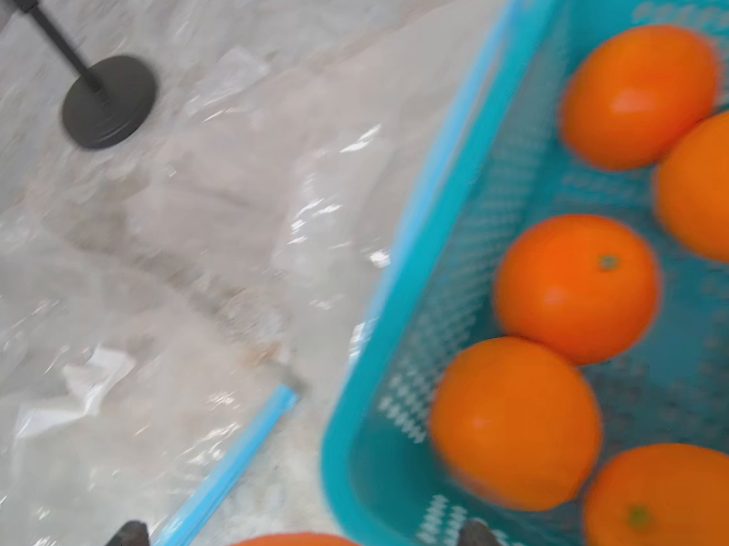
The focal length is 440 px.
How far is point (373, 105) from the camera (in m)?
0.393
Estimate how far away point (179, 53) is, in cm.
50.9
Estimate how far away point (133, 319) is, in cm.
37.8
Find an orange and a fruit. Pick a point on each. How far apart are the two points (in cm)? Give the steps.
Orange: pixel (579, 272), depth ~ 21.8 cm
Fruit: pixel (514, 412), depth ~ 20.2 cm
Gap across the image ~ 7.3 cm
Depth gap = 21.8 - 20.2 = 1.6 cm
Distance = sqrt(gap across the image**2 + depth gap**2) = sqrt(7.3**2 + 1.6**2) = 7.5 cm
